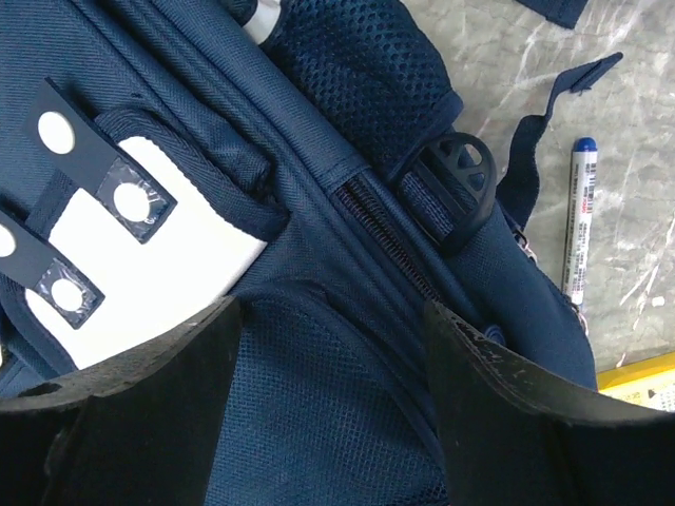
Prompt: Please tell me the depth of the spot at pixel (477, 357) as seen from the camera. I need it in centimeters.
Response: About 9.3 cm from the camera.

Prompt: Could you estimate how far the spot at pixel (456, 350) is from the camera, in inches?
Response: That's 3.9 in.

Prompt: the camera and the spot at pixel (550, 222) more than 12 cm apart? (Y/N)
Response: Y

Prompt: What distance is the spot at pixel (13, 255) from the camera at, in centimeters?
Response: I'd estimate 18.2 cm.

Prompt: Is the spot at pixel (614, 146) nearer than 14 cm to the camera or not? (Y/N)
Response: N

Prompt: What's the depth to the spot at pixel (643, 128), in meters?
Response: Maybe 0.243 m.

